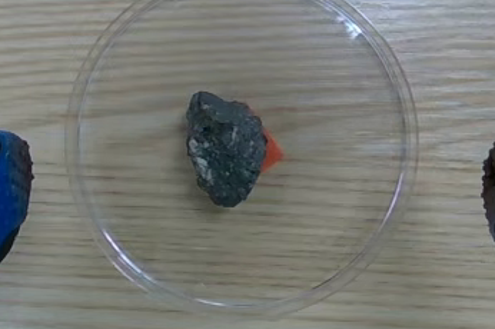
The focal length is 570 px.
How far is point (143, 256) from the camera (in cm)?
15.8
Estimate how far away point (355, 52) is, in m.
0.151
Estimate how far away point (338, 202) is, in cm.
15.3
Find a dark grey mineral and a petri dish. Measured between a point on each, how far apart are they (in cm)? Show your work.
Dark grey mineral: pixel (226, 142), depth ≈ 14.2 cm
Petri dish: pixel (265, 39), depth ≈ 15.3 cm
Gap across the image ≈ 3.0 cm
Depth gap = 15.3 - 14.2 = 1.1 cm
Total distance = √(gap across the image² + depth gap²) = √(3.0² + 1.1²) = 3.2 cm
